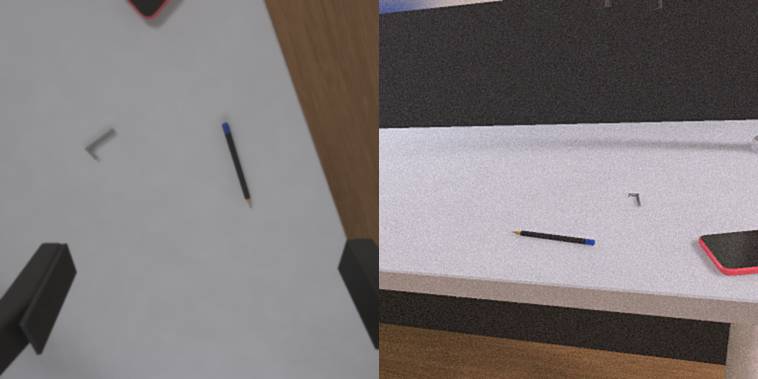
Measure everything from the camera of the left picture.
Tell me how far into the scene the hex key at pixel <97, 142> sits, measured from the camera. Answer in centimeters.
About 36.1 centimeters.
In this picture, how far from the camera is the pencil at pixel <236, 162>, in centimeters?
About 36.4 centimeters.
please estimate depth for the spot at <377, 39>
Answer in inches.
About 42.3 inches.
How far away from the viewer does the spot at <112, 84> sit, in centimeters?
About 33.2 centimeters.
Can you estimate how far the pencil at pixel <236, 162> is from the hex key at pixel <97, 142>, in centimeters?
About 16.0 centimeters.
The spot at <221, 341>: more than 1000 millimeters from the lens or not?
No.
